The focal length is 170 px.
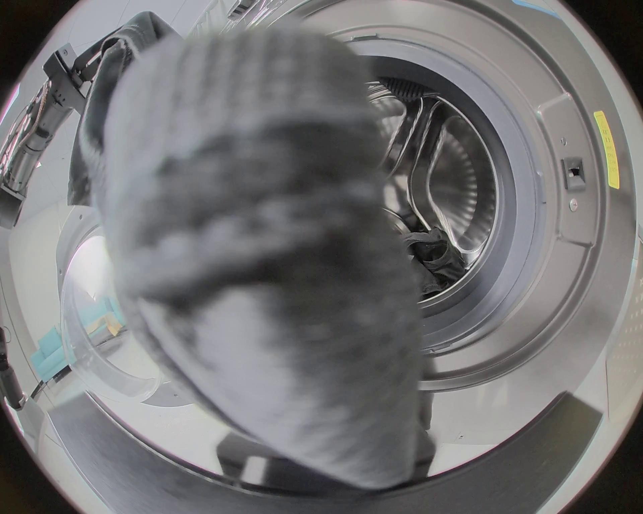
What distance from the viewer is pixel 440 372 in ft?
0.506

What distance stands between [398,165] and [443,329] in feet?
1.133

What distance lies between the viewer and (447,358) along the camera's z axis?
145mm

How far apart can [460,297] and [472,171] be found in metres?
0.314

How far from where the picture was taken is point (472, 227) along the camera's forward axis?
0.322 m

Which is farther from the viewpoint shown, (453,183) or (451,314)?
(453,183)

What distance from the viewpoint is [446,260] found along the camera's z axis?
219 mm

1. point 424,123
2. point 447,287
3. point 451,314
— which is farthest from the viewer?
point 424,123

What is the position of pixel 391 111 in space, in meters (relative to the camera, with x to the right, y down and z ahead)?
(0.163, -0.340, 0.319)

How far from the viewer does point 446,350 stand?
143mm

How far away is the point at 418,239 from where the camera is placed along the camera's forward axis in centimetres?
25.7

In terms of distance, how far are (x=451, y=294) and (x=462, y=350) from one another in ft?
0.229

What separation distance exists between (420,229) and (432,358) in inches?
11.82

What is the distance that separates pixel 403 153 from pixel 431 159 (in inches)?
2.46

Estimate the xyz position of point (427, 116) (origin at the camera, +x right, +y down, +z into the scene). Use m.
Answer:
(0.230, -0.307, 0.280)

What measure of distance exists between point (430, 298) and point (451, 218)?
0.235 metres

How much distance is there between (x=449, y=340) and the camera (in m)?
0.138

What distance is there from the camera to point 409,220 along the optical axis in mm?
382

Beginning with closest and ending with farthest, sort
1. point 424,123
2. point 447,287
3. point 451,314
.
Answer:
point 451,314
point 447,287
point 424,123

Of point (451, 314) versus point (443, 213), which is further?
point (443, 213)

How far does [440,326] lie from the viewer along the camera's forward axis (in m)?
0.151

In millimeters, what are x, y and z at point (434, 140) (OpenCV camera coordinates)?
(243, -251, 293)
